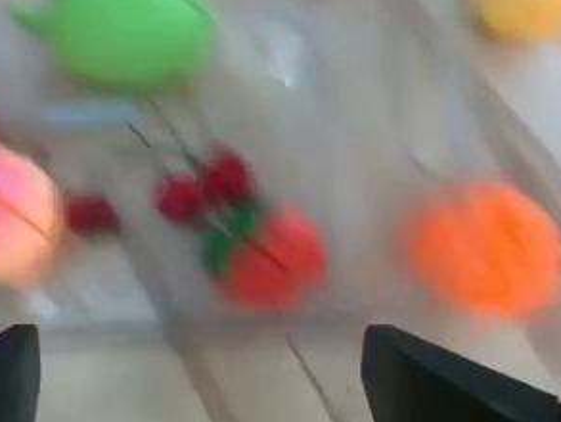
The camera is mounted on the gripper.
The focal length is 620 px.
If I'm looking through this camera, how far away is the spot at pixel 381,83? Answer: Looks like 30.1 centimeters.
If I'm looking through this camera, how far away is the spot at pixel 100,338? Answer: Looks like 25.7 centimeters.
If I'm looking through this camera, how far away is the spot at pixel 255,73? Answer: Looks like 29.4 centimeters.
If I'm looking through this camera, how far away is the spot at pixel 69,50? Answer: Looks like 24.6 centimeters.
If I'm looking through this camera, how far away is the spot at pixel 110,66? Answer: Looks like 25.0 centimeters.
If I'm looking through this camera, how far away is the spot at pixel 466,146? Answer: Looks like 29.9 centimeters.
